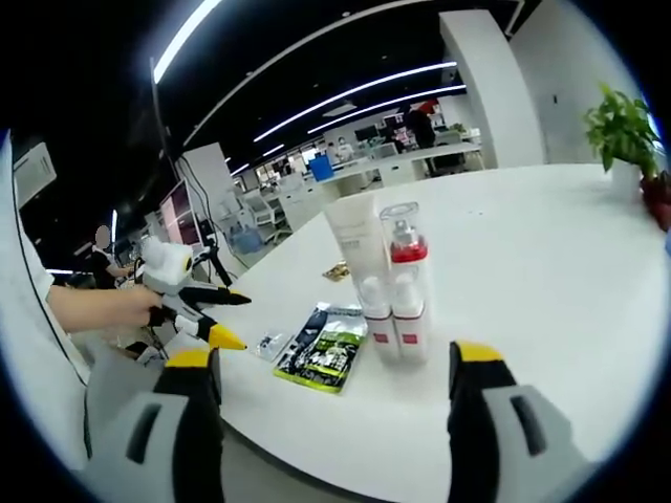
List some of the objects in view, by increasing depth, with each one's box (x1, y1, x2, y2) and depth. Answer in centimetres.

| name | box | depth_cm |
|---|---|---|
| small white bottle | [392, 272, 428, 363] | 18.3 |
| small white bottle | [359, 276, 399, 362] | 19.7 |
| white squeeze tube | [325, 194, 398, 359] | 21.6 |
| clear plastic packet | [274, 303, 367, 393] | 27.6 |
| clear plastic packet | [255, 330, 293, 362] | 33.7 |
| computer monitor | [160, 180, 202, 245] | 63.8 |
| blue box | [309, 155, 333, 181] | 295.3 |
| office chair | [241, 189, 291, 245] | 362.1 |
| computer monitor | [384, 114, 404, 130] | 414.2 |
| computer monitor | [354, 126, 378, 141] | 468.7 |

